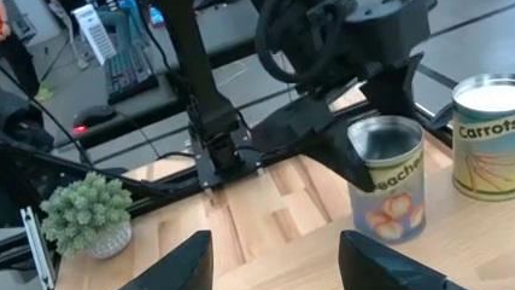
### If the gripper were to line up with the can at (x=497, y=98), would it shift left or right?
right

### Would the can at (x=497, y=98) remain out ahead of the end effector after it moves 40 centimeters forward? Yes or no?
no

